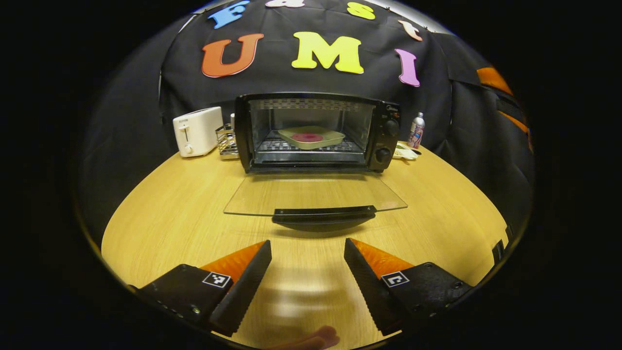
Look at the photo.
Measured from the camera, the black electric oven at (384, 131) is 11 inches away.
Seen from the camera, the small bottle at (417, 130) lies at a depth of 20 inches.
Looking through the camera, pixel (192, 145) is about 14 inches away.
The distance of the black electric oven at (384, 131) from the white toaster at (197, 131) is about 19 inches.
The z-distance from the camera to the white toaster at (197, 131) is 14 inches.
